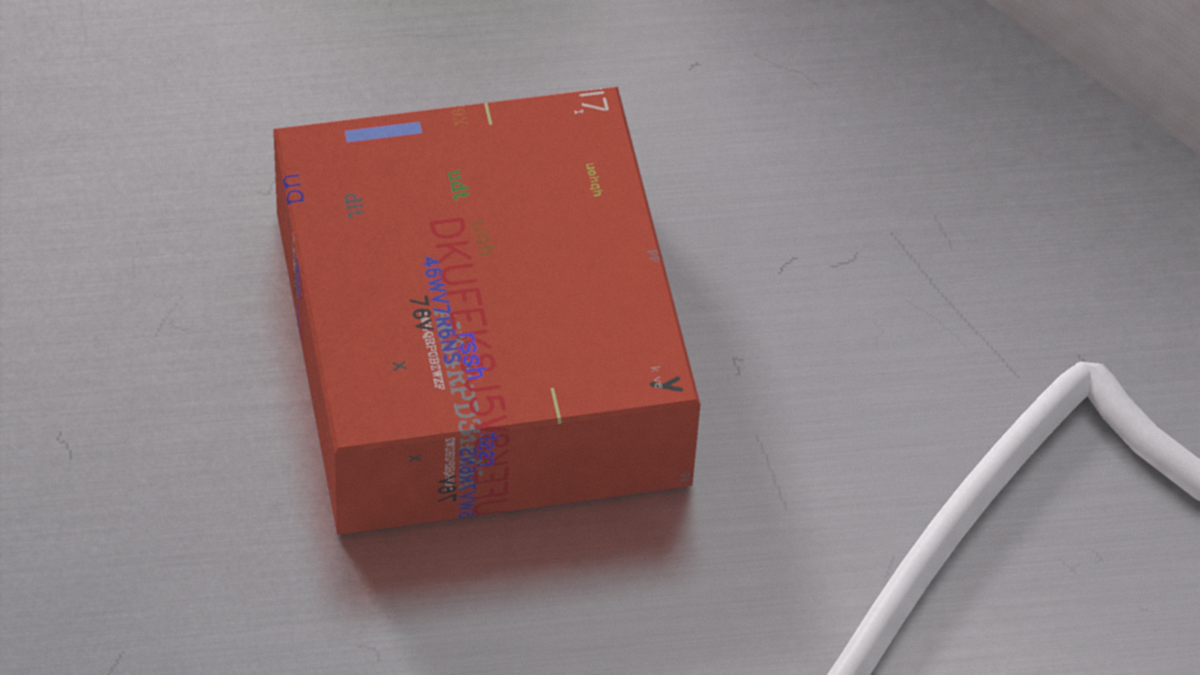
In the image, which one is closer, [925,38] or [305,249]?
[305,249]

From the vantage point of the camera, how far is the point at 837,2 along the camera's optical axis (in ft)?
2.828

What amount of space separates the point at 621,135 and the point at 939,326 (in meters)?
0.077

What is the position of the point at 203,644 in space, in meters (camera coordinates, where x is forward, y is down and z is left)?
(0.755, 0.059, 0.076)

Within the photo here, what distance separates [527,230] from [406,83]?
0.241 feet

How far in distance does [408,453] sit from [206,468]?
4.9 centimetres

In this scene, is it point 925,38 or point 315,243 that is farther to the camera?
point 925,38

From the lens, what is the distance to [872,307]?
81.1 cm

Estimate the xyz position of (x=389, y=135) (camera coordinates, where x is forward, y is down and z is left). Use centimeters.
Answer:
(79.6, -4.1, 4.3)

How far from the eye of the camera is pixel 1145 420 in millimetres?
788

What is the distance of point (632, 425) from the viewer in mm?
760

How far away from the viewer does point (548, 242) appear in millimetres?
781

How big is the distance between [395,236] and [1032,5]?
0.161m

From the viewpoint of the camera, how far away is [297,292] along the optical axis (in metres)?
0.790

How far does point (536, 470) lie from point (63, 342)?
0.342 feet

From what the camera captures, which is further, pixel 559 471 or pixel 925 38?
pixel 925 38

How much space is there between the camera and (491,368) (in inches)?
29.99

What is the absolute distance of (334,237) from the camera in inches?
30.70

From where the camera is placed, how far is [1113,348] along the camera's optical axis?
807 mm

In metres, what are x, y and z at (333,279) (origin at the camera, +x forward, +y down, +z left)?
(0.773, -0.011, 0.052)

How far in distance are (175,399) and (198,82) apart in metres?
0.084
